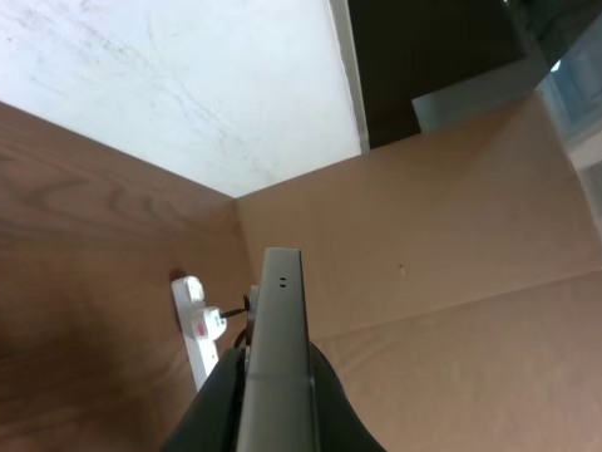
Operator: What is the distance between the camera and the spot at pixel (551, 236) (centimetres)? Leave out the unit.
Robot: 90.3
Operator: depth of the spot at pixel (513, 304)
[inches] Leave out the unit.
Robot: 35.8
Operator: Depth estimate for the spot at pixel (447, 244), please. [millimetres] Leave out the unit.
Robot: 952
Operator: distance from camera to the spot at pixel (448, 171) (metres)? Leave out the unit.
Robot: 0.965
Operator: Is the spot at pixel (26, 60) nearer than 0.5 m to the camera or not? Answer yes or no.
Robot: Yes
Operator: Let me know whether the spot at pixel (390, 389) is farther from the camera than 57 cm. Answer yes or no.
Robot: Yes
